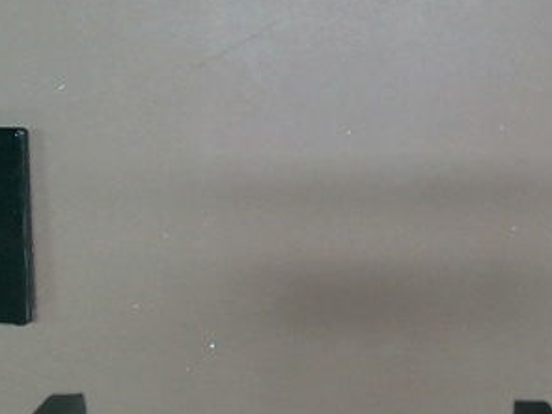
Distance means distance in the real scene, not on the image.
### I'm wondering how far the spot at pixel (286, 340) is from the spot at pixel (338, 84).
208 millimetres

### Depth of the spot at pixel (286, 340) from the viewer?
589 millimetres

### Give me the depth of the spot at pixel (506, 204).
545 millimetres

